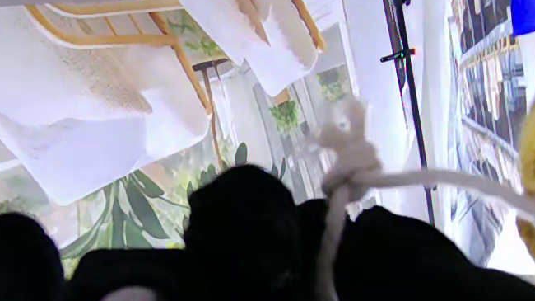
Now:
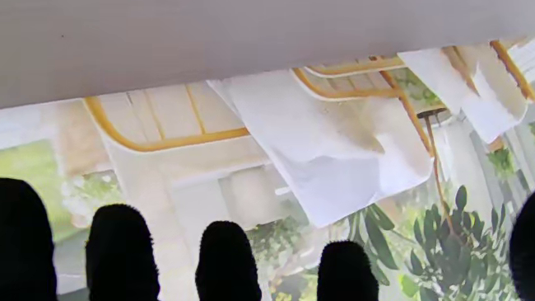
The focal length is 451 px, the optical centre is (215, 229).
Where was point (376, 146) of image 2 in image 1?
[141, 104]
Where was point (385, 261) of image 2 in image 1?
[152, 231]
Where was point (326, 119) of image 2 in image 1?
[75, 71]
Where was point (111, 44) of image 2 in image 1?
out of view
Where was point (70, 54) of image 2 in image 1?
out of view
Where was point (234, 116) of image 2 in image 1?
out of view
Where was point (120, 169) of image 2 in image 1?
out of view
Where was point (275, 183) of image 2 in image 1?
out of view
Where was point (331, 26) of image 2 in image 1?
out of view
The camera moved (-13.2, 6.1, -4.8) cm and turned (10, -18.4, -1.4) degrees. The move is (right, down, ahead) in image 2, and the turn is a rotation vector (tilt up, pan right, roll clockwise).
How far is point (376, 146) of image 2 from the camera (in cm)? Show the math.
Match in image 1: (141, 104)
Lens distortion: small
With the camera's turn undone = (141, 104) rotated by (-10, 18.4, 1.4) degrees = (290, 186)
Parallax in x = 290 - 376 = -86 px
Pixels from centre = 290 - 215 = 75 px
Depth = (focal length · move right - pixels from centre · move ahead) / parallax = (451 · (-13.2) - 75 · (-4.8)) / (-86) = (-5953.2 - (-360)) / (-86) = -5593.2 / (-86) = 65.0 cm
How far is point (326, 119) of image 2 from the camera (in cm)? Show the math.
Match in image 1: (75, 71)
Lens distortion: small
With the camera's turn undone = (75, 71) rotated by (-10, 18.4, 1.4) degrees = (230, 159)
Parallax in x = 230 - 326 = -96 px
Pixels from centre = 230 - 215 = 15 px
Depth = (focal length · move right - pixels from centre · move ahead) / parallax = (451 · (-13.2) - 15 · (-4.8)) / (-96) = (-5953.2 - (-72)) / (-96) = -5881.2 / (-96) = 61.3 cm
